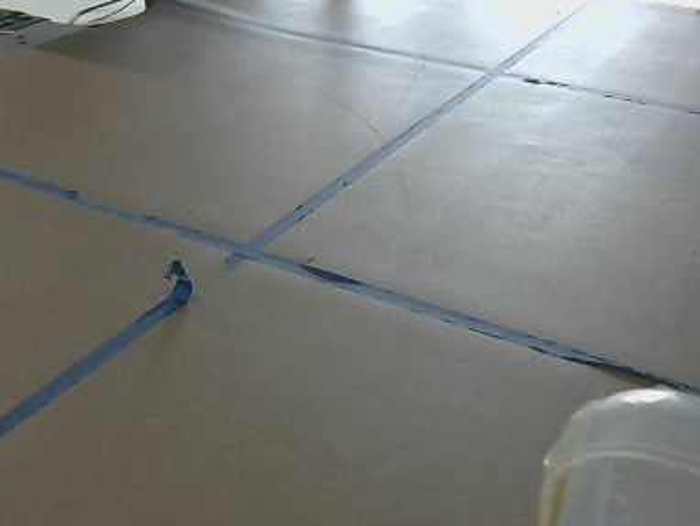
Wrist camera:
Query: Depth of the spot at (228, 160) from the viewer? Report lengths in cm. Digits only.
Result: 61.4
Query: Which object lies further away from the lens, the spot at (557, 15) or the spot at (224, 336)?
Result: spot at (557, 15)
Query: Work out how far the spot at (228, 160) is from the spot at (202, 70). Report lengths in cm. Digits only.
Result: 20.8
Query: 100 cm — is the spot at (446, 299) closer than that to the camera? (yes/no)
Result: Yes.
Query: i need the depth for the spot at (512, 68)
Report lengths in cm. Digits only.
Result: 82.3
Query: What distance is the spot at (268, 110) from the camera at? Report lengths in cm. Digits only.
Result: 70.4
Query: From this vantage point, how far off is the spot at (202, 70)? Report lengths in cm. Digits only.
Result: 78.9
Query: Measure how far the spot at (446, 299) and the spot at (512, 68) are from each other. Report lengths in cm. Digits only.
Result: 42.9
